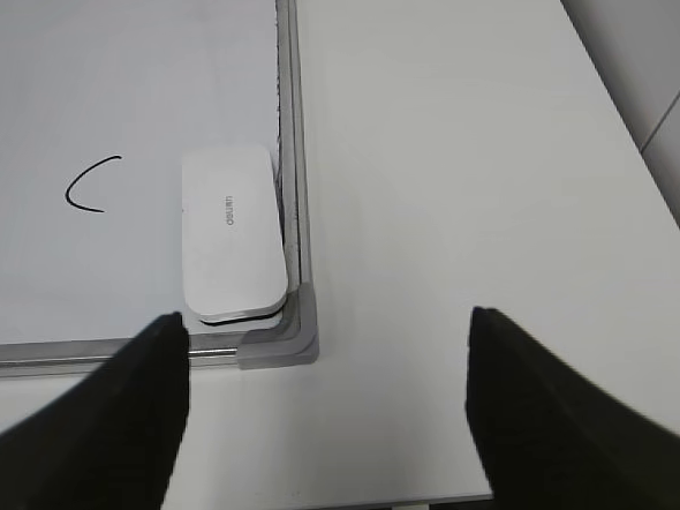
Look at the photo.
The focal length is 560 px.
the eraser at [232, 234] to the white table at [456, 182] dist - 17.3 cm
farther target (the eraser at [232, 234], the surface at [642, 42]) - The surface at [642, 42]
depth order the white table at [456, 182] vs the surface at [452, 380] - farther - The white table at [456, 182]
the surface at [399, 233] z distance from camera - 39.3 cm
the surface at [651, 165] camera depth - 46.7 cm
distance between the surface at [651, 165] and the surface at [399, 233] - 23.3 cm
